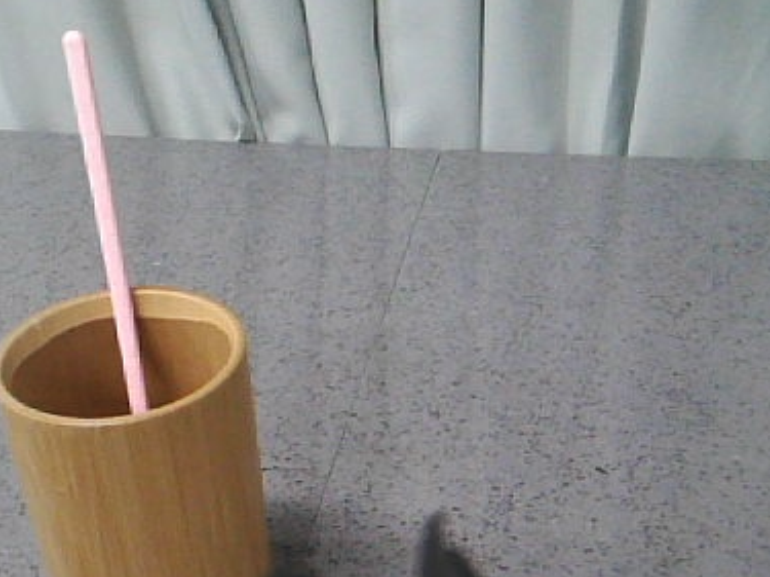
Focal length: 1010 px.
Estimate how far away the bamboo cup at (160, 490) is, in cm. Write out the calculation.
True size ~ 7.6 cm
Edges: (35, 527), (260, 461)
Size in pixels = sqrt((260 - 35)**2 + (527 - 461)**2) = 234 px
Distance = focal length * true size / size in pixels = 1010 * 7.6 / 234 = 32.8 cm
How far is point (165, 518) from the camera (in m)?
0.321
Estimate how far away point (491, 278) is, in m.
0.617
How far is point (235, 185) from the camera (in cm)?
74.2
